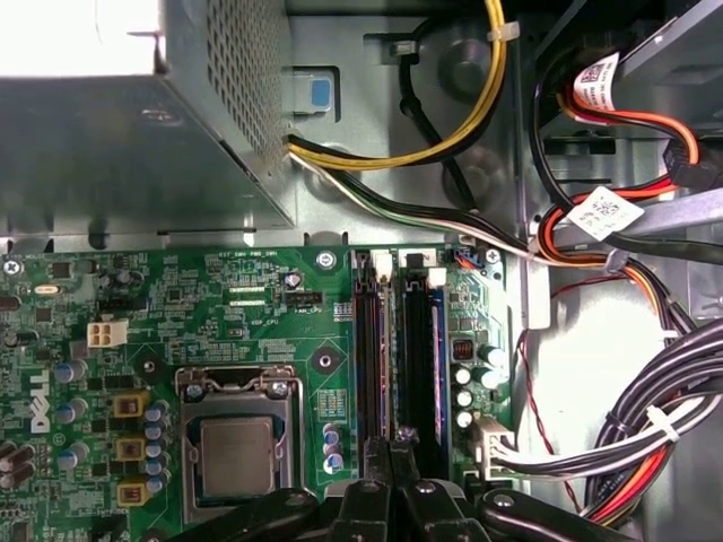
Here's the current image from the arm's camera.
Tell me how far it is between the CPU socket at (x=235, y=452) and the spot at pixel (x=602, y=234).
Options: 16cm | 30cm
Answer: 16cm
Tell me how far it is between the spot at pixel (x=88, y=460) and the spot at pixel (x=264, y=335).
Options: 13cm | 9cm
Answer: 9cm
Tell me how far it is between the spot at pixel (x=34, y=316) and the spot at pixel (x=621, y=102).
Options: 17cm | 12cm | 25cm
Answer: 25cm
Tell me how far it is between the spot at pixel (x=507, y=124) and the spot at pixel (x=530, y=461).
Options: 27cm | 15cm
Answer: 15cm
What's the range from the camera to the CPU socket at (x=235, y=452)?
Options: 69cm | 45cm | 19cm | 29cm
Answer: 19cm
Which is farther out, the spot at pixel (x=34, y=316) or the spot at pixel (x=602, y=234)?
Options: the spot at pixel (x=34, y=316) | the spot at pixel (x=602, y=234)
Answer: the spot at pixel (x=34, y=316)
How far off is the spot at pixel (x=621, y=102) from whoever took this picture?
Options: 29cm | 16cm
Answer: 16cm
which is nearer, the spot at pixel (x=530, y=461) or the spot at pixel (x=264, y=335)
Options: the spot at pixel (x=530, y=461) | the spot at pixel (x=264, y=335)
Answer: the spot at pixel (x=530, y=461)
